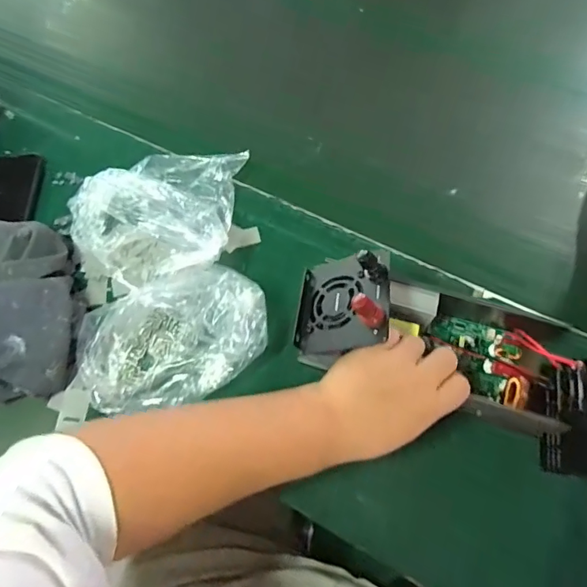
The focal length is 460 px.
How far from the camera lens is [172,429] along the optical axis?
36.4 cm

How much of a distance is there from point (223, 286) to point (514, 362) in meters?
0.305

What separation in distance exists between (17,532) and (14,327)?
0.774 feet

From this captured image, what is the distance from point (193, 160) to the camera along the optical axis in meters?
0.574

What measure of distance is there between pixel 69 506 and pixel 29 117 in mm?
579

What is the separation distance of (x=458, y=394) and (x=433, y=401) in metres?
0.023

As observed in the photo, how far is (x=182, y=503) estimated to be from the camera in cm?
35.6

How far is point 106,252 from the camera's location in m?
0.522

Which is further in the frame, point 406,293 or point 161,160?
point 161,160

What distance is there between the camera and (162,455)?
354mm

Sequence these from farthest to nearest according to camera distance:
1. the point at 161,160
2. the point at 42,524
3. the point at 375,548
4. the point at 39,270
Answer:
the point at 161,160 → the point at 39,270 → the point at 375,548 → the point at 42,524

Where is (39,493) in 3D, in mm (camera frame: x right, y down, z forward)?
(-152, 117, 291)

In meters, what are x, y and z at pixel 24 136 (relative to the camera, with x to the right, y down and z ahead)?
(-0.389, -0.230, 0.632)

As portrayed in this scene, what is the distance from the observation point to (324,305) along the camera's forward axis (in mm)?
438

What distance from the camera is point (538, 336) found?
474mm

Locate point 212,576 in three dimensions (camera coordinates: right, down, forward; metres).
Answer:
(-0.083, 0.286, 0.515)

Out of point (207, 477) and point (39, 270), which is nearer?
point (207, 477)

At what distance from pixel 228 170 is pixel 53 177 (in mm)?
249

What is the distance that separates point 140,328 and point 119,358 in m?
0.036

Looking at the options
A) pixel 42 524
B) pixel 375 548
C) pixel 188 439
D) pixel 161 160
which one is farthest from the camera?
pixel 161 160

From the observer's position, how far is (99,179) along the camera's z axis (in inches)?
19.99

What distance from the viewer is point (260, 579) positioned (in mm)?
523
